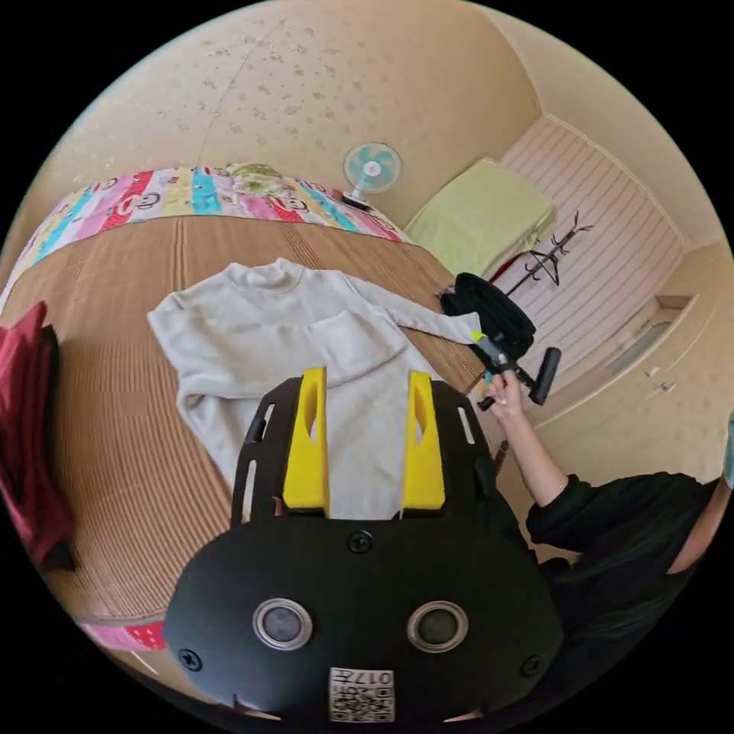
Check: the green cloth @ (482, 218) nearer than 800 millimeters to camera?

no

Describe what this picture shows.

A black gripper with yellow fingers is held over a pale long-sleeved top laid on a bed with a brown mat, while a person's hand on the right holds another device near a sleeve, with a fan and a coat rack in the background.

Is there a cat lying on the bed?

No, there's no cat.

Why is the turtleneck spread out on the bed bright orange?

It isn't orange; it's whitish grey.

